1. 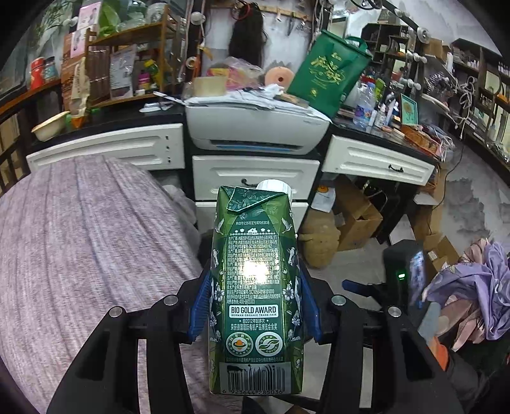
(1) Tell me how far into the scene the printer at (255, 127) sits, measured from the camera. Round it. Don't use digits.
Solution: Fifty centimetres.
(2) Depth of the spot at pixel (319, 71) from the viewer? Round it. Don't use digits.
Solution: Fifty-two centimetres.
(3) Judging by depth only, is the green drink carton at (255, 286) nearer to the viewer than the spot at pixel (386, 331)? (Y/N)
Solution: N.
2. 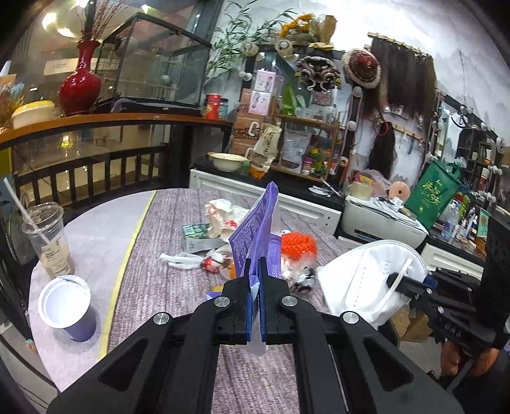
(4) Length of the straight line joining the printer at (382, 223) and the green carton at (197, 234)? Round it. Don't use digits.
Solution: Seventy centimetres.
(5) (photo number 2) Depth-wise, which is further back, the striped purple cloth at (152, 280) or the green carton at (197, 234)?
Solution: The green carton.
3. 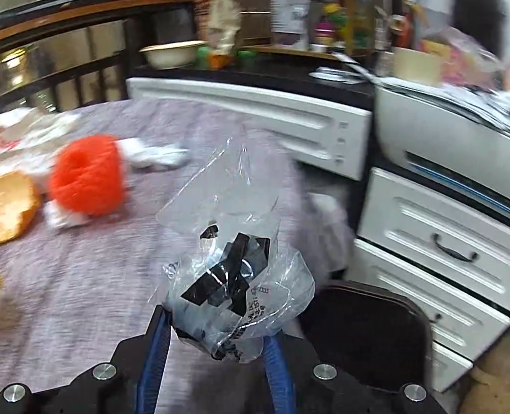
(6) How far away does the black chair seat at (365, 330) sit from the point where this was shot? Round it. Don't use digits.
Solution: Forty-four centimetres.
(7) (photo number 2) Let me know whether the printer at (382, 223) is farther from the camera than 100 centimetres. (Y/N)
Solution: N.
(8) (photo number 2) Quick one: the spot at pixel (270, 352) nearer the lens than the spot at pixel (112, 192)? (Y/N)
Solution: Y.
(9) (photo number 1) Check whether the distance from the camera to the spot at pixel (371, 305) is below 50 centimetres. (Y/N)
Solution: N.
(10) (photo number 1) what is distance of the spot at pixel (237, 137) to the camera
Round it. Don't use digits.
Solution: Fifty-two centimetres.
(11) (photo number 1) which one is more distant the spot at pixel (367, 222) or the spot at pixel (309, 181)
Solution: The spot at pixel (367, 222).
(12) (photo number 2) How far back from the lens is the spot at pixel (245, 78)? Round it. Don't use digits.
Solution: One hundred seven centimetres.
